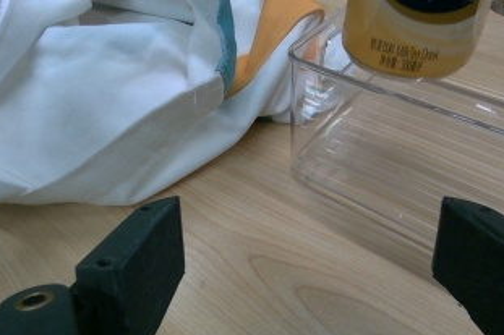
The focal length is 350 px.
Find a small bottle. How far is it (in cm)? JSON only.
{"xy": [410, 38], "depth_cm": 14.8}
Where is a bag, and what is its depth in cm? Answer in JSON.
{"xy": [91, 99], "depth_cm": 23.4}
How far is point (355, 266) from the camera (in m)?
0.18
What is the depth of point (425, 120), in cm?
24.5
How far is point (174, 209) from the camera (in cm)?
9.2
